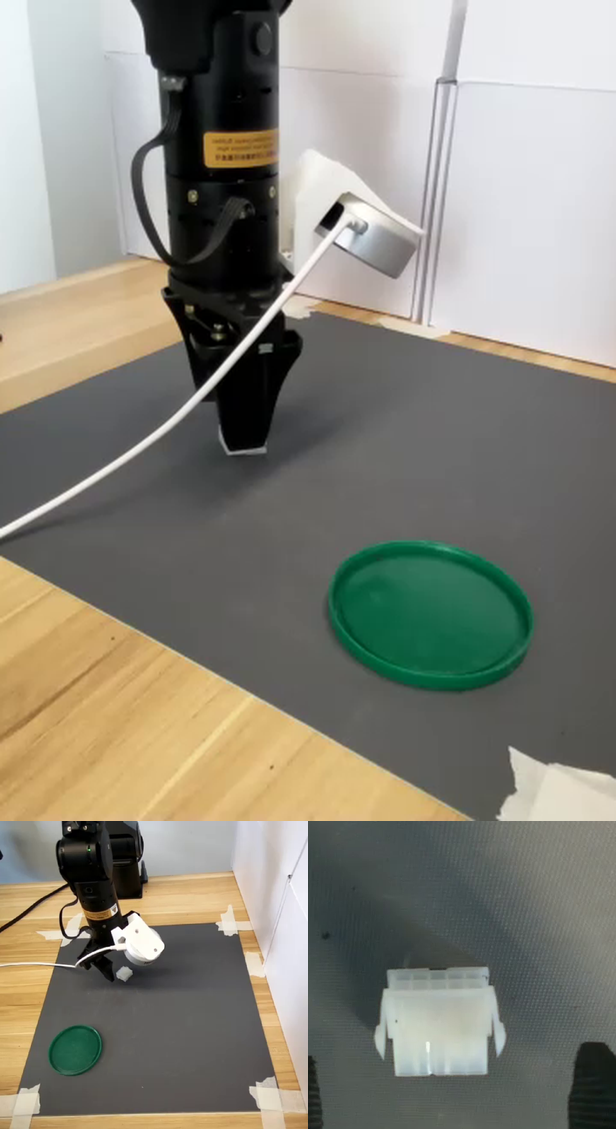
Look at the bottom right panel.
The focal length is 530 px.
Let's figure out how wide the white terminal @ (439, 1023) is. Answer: Around 1.1 inches across.
